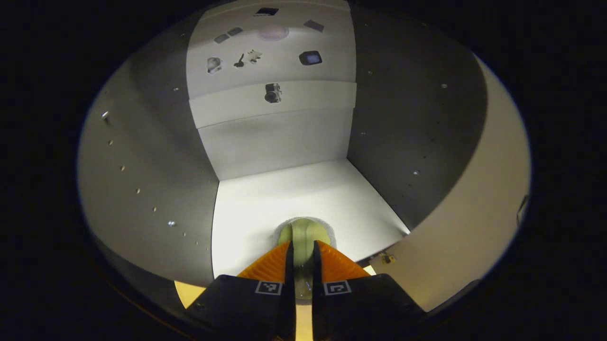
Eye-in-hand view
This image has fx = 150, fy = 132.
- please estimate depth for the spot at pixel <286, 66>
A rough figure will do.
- About 23 centimetres.
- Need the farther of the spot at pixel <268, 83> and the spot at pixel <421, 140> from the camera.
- The spot at pixel <268, 83>.
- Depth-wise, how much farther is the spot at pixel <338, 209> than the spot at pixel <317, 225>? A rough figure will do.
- About 12 centimetres.
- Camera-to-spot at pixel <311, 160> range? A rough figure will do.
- About 39 centimetres.
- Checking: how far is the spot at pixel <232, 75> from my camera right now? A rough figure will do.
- About 21 centimetres.
